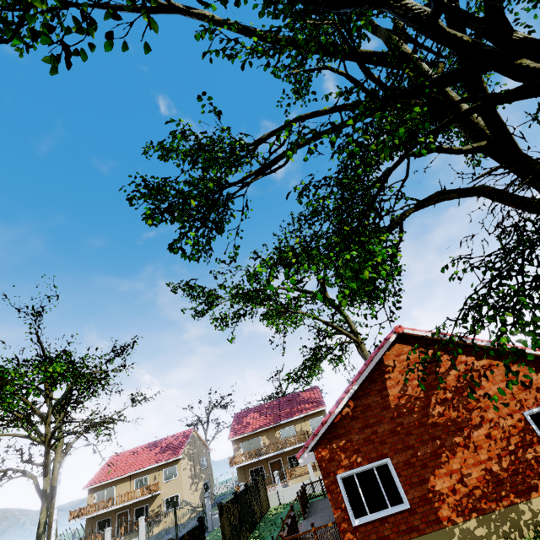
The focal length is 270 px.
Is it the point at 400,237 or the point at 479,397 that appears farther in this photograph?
the point at 400,237

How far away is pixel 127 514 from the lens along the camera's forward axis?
111ft

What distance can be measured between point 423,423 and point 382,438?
161 centimetres

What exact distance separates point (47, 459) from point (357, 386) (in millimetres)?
30485

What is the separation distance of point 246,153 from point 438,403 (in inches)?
531

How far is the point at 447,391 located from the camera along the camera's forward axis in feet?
33.9

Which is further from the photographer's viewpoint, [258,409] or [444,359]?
[258,409]

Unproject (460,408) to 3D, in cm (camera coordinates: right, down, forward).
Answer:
(705, 514, 1000)

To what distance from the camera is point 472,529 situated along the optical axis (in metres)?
8.45

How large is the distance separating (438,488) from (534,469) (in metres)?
3.14

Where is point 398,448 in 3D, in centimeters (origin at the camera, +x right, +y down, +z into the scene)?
(465, 644, 975)

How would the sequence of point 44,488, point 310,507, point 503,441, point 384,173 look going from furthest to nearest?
point 44,488, point 310,507, point 503,441, point 384,173

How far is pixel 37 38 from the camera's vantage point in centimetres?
239

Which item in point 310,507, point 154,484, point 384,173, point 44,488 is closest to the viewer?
point 384,173

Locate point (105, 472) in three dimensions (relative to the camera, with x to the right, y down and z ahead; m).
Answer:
(-22.64, 28.00, 37.25)

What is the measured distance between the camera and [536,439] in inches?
363

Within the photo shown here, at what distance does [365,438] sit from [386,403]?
1491 mm

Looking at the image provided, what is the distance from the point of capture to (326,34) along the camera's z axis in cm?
750

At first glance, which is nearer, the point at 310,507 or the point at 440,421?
the point at 440,421

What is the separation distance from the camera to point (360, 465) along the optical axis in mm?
9711

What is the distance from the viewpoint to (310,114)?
13461mm

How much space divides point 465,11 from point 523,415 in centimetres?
1220

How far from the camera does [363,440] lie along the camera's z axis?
1005cm
